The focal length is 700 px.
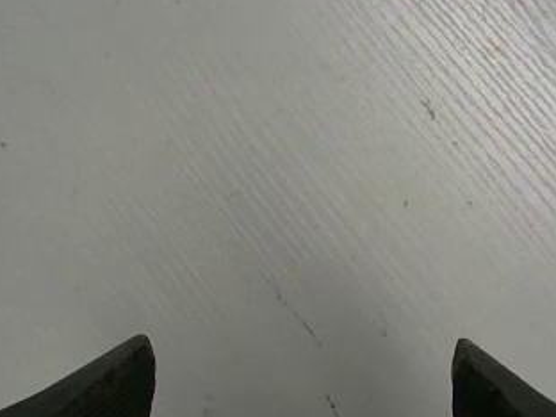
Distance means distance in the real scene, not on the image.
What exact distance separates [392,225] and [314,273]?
3.7cm

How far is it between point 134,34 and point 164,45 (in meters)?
0.01

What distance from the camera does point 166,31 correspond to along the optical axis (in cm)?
28.9

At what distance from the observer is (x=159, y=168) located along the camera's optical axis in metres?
0.29

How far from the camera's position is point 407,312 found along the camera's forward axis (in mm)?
271

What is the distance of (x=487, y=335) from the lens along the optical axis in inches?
10.42

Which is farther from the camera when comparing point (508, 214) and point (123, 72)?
point (123, 72)

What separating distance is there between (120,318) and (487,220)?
0.16 m

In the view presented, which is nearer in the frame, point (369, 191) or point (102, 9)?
point (369, 191)

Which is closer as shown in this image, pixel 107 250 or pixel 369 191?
pixel 369 191

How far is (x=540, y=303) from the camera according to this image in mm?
260

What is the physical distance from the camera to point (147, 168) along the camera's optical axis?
292 mm

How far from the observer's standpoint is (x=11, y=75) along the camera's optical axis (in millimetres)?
303

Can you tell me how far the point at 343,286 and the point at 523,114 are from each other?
0.10 meters

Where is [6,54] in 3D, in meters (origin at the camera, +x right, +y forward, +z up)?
(-0.112, 0.304, 0.063)

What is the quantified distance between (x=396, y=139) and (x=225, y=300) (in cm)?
9.4

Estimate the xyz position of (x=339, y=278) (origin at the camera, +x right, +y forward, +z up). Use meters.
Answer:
(0.025, 0.276, -0.028)

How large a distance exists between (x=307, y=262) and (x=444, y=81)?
8.8cm

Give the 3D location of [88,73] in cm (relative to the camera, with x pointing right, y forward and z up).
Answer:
(-7.7, 29.6, 5.4)

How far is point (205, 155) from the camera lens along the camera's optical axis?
0.941 ft

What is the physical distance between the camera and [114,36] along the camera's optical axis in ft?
0.96
